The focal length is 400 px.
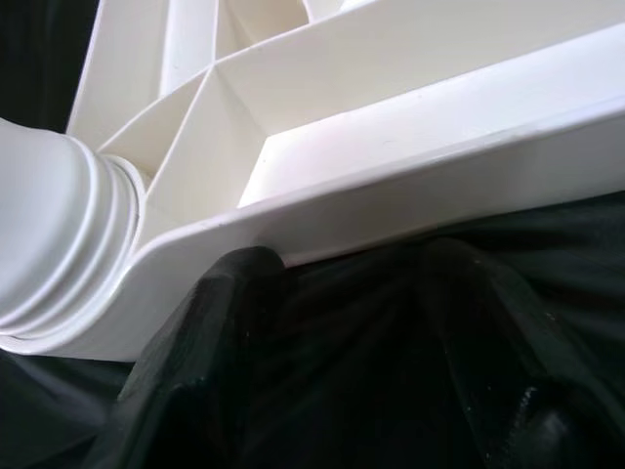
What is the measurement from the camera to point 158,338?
0.065 metres

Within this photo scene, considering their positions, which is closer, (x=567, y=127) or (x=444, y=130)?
(x=567, y=127)

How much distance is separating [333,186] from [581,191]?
0.191 ft

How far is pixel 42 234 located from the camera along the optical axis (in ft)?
0.268

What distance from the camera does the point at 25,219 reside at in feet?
0.265

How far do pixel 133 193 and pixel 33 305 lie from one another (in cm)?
3.5

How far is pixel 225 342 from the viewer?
0.205 ft

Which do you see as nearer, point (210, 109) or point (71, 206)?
point (71, 206)

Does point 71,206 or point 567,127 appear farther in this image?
point 71,206

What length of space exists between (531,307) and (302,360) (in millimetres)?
59

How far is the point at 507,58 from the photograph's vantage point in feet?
0.386

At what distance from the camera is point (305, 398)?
101mm

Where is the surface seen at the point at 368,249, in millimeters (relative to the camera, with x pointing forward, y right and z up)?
(105, 14, -4)

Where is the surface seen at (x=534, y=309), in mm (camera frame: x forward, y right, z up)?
(64, 35, -12)

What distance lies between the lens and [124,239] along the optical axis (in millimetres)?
93

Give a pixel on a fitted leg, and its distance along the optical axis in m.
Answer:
(49, 235), 0.082 m

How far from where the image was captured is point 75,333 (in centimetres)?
9.2
